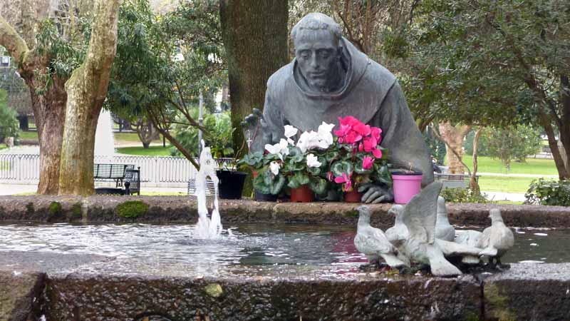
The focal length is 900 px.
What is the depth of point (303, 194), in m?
6.484
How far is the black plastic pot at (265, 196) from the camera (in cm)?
652.3
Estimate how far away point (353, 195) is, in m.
6.453
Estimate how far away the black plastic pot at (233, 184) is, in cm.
687.1
